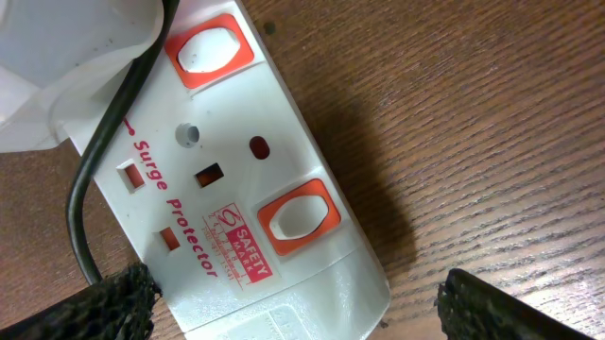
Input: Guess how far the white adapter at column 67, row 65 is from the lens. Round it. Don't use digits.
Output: seven centimetres
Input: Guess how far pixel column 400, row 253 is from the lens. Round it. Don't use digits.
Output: eleven centimetres
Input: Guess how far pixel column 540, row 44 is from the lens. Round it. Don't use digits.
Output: ten centimetres
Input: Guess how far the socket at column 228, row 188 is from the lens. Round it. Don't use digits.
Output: nine centimetres
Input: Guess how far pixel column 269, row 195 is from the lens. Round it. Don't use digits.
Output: nine centimetres
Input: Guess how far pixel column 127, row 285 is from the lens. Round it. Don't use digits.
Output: eight centimetres
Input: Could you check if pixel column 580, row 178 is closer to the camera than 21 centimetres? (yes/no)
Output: yes
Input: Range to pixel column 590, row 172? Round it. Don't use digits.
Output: ten centimetres
